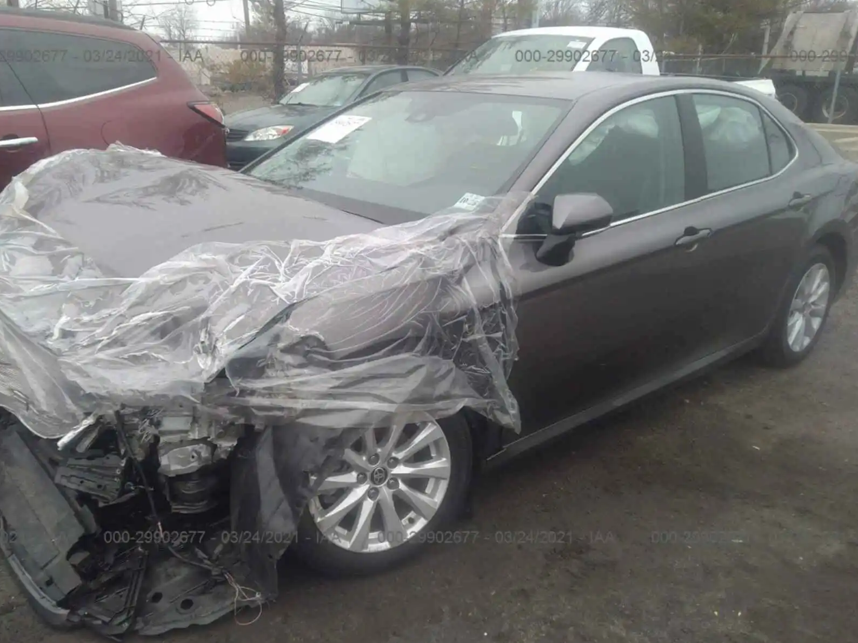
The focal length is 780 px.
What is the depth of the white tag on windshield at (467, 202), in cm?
293.2
